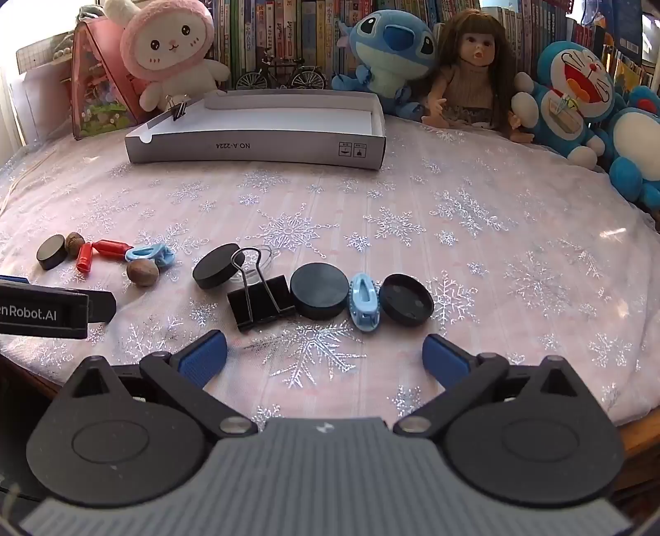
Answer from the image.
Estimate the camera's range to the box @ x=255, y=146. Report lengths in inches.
The camera is 11.3 inches from the box @ x=255, y=146.
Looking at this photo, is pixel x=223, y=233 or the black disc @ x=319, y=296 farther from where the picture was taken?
Pixel x=223, y=233.
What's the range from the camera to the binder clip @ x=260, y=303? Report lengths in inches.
About 6.3 inches.
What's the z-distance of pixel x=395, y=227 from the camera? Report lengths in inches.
Approximately 9.1 inches.
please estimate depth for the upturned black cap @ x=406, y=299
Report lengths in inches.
Roughly 6.7 inches from the viewpoint.
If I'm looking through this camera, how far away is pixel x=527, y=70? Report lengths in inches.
The depth is 17.4 inches.
